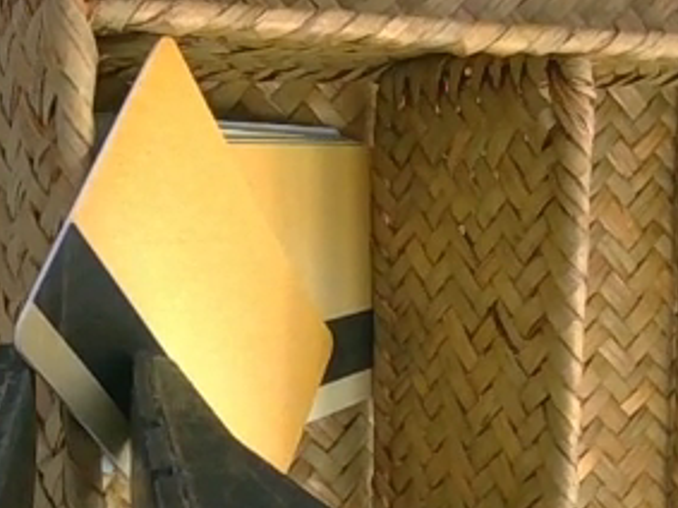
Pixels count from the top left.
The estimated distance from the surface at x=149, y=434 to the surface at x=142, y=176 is 49 mm.
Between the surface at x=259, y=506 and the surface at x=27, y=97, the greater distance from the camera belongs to the surface at x=27, y=97.
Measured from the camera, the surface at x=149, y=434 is 109 mm away.
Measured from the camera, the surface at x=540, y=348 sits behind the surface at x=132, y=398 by 63 mm.
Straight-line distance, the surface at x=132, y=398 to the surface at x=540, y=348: 88 mm.
